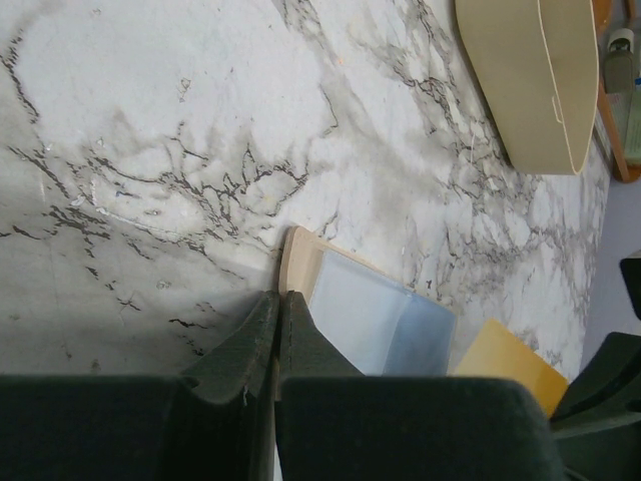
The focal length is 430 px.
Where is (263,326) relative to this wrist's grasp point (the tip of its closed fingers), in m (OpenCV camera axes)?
(-0.001, 0.001, -0.041)

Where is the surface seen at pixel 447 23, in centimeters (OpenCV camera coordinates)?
(6.8, -11.7, 23.6)

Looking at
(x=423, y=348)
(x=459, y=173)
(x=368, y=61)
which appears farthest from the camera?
(x=459, y=173)

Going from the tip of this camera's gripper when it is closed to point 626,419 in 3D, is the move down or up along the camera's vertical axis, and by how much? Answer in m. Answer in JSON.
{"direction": "down", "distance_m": 0.057}

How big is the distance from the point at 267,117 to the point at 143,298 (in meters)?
0.07

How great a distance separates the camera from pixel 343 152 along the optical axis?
176mm

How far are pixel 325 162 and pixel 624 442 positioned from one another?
0.593 feet

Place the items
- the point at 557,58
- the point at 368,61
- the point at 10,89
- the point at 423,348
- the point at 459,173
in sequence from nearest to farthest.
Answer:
1. the point at 10,89
2. the point at 368,61
3. the point at 423,348
4. the point at 459,173
5. the point at 557,58

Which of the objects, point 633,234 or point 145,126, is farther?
point 633,234

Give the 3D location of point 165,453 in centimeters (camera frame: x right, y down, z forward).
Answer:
(-1.1, 1.6, 3.1)

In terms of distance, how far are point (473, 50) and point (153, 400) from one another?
0.851ft

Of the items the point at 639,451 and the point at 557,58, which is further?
the point at 557,58

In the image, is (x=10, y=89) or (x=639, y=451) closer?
(x=10, y=89)

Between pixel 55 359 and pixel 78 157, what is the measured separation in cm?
4.8

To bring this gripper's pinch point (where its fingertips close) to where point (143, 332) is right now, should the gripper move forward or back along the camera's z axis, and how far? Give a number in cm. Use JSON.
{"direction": "back", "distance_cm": 3.3}

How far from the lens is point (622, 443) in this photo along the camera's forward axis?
0.20 metres

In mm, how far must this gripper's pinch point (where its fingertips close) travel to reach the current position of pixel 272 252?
17

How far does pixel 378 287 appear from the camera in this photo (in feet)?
0.67

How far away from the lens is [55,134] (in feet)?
0.31

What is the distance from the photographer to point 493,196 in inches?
12.42

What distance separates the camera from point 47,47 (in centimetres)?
9.2

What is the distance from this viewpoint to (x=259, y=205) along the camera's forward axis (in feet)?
0.47

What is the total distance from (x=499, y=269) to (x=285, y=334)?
0.28 metres

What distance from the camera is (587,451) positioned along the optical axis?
192 millimetres

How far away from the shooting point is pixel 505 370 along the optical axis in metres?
0.21

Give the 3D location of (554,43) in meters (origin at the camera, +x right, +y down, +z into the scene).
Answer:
(0.174, -0.147, 0.330)

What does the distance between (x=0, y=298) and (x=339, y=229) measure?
4.67 inches
